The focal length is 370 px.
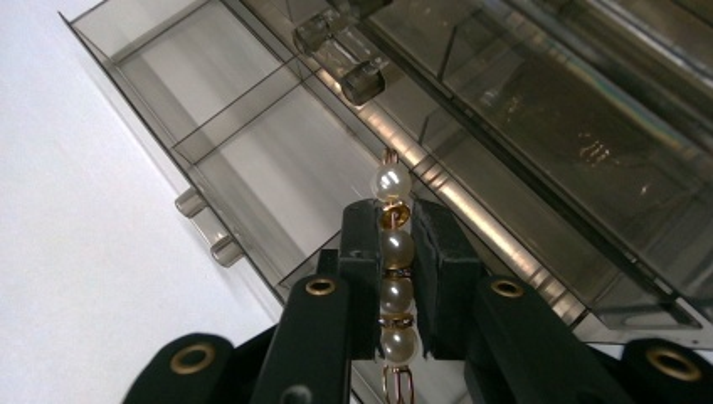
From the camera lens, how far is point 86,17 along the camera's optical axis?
0.193m

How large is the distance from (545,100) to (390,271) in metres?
0.050

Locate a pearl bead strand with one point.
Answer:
[392,260]

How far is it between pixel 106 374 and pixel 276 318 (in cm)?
6.6

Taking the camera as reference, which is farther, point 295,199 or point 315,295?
point 295,199

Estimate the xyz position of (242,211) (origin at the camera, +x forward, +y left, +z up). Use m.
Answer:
(0.156, 0.048, -0.004)

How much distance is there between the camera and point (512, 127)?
0.273 feet

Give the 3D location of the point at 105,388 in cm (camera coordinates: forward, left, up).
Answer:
(13.5, 9.3, -6.9)

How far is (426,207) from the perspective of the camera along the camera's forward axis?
0.092m

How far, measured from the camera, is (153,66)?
18.1 centimetres

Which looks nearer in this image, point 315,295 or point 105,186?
point 315,295

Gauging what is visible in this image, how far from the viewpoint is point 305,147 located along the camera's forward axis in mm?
164

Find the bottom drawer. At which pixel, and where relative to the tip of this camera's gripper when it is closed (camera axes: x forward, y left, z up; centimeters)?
(253, 159), offset (5.1, 5.5, 2.6)

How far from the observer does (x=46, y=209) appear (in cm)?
15.8

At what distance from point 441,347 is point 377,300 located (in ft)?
0.051

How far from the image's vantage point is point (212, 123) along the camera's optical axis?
17.0 centimetres

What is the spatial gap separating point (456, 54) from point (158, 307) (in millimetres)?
139

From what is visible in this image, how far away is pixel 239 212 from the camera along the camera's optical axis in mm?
156

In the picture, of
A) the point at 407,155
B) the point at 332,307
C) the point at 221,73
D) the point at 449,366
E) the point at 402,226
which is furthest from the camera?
the point at 221,73
